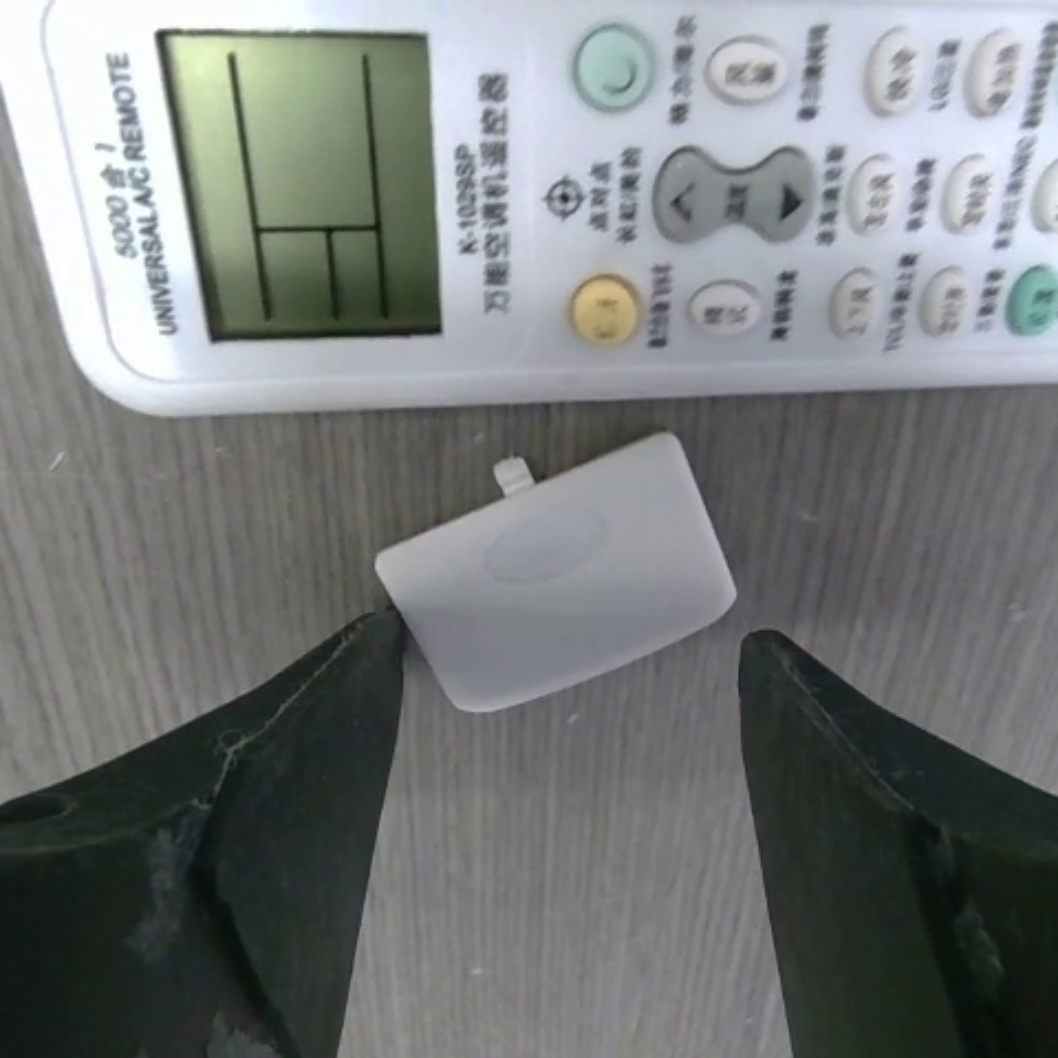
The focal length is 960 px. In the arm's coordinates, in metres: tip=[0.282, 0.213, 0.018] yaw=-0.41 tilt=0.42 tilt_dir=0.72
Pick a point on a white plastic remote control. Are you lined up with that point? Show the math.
White plastic remote control: at (395, 203)
Going straight down, the gripper lands at: (564, 634)
Gap right in the picture ≈ -0.020 m
Gap up in the picture ≈ 0.069 m
Picture right, in the arm's axes = (cos(yaw), sin(yaw)) = (cos(-0.41), sin(-0.41)) = (0.917, -0.399)
Picture up, in the arm's axes = (-sin(yaw), cos(yaw)) = (0.399, 0.917)
Move = gap right · picture right + gap up · picture up = -0.020 · (0.917, -0.399) + 0.069 · (0.399, 0.917) = (0.009, 0.071) m
Goal = tip + move = (0.282, 0.213) + (0.009, 0.071) = (0.291, 0.284) m
Distance to move = √(0.009² + 0.071²) = 0.072 m
Lined up (within 0.02 m)? 0.072 ≥ 0.02, so no
